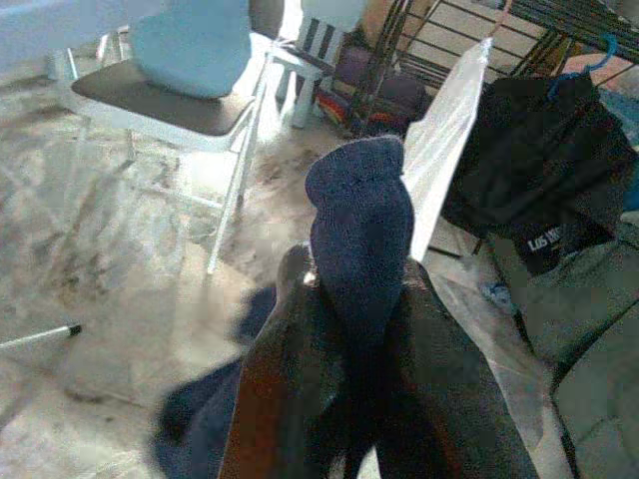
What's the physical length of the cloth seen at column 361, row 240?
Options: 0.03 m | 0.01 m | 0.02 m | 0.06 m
0.03 m
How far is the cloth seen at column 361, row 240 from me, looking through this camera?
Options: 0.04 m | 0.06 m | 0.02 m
0.06 m
